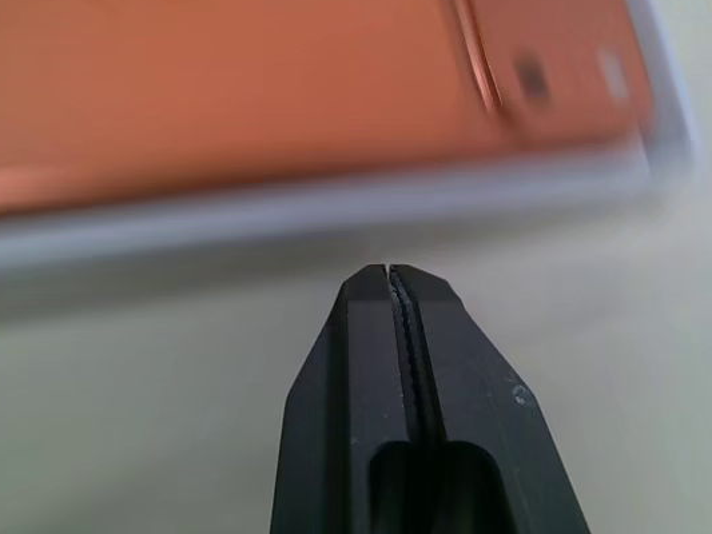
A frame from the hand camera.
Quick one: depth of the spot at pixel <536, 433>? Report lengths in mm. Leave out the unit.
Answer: 62
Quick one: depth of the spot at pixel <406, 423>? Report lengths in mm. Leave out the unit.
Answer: 61
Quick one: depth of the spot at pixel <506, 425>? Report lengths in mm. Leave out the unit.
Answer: 62
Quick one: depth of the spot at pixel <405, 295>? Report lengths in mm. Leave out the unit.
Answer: 81
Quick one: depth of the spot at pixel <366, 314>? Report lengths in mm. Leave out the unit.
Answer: 75
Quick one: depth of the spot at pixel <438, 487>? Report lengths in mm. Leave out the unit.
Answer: 63
